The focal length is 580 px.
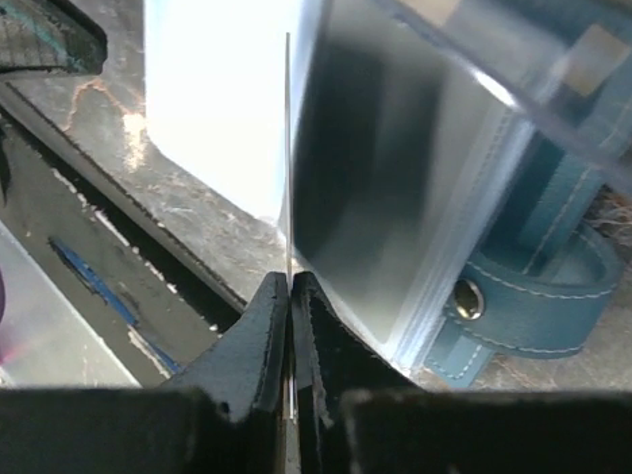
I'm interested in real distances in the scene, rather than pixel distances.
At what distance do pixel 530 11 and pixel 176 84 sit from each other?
4.77 inches

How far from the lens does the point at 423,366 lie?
0.185 m

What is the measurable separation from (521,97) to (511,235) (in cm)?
3.0

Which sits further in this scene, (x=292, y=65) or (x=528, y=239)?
(x=292, y=65)

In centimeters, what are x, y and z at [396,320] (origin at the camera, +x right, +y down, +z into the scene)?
(2.1, 2.2, 15.9)

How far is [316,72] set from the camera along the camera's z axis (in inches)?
6.14

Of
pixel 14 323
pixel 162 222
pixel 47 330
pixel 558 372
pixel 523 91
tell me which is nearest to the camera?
pixel 523 91

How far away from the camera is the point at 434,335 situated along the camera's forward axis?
0.504ft

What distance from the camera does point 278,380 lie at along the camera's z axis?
8.4 cm

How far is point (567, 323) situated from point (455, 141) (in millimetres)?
46

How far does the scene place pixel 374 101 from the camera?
0.145 meters

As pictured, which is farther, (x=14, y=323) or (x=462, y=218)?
(x=14, y=323)

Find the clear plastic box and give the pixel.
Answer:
[604, 93]

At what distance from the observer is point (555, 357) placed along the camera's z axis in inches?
5.13

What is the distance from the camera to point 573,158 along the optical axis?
120mm

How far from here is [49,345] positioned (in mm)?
513

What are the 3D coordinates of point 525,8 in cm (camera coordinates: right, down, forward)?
(4.3, -4.7, 12.0)

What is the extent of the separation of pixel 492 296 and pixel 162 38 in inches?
5.33
